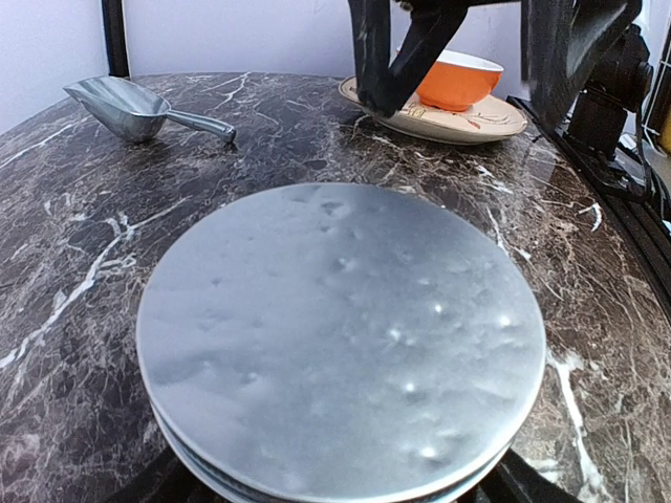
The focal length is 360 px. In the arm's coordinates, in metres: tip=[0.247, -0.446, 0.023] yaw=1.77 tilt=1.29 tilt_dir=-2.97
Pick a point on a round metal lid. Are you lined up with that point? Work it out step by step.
Round metal lid: at (341, 343)
Going straight down, the gripper lands at: (335, 443)
Gap right in the image: about -0.002 m
Gap up in the image: about -0.001 m
Image right, in the arm's axes = (cos(yaw), sin(yaw)) = (cos(1.77), sin(1.77)) = (-0.198, 0.980)
Image up, in the arm's axes = (-sin(yaw), cos(yaw)) = (-0.980, -0.198)
Move = gap right * image right + gap up * image up = -0.002 * (-0.198, 0.980) + (-0.001) * (-0.980, -0.198) = (0.001, -0.002) m
New position = tip + move = (0.247, -0.446) + (0.001, -0.002) = (0.248, -0.448) m
Length of the move = sqrt(0.001^2 + (-0.002)^2) = 0.002 m
Lined up (within 0.02 m)? 0.002 < 0.02, so yes
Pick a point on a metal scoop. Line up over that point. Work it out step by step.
Metal scoop: at (133, 112)
Going straight down, the gripper lands at: (335, 443)
Gap right in the image: about -0.159 m
Gap up in the image: about 0.227 m
Image right, in the arm's axes = (cos(yaw), sin(yaw)) = (cos(1.77), sin(1.77)) = (-0.198, 0.980)
Image up, in the arm's axes = (-sin(yaw), cos(yaw)) = (-0.980, -0.198)
Move = gap right * image right + gap up * image up = -0.159 * (-0.198, 0.980) + 0.227 * (-0.980, -0.198) = (-0.191, -0.201) m
New position = tip + move = (0.247, -0.446) + (-0.191, -0.201) = (0.056, -0.647) m
Length of the move = sqrt((-0.191)^2 + (-0.201)^2) = 0.277 m
Lined up already (within 0.02 m)? 0.277 >= 0.02, so no
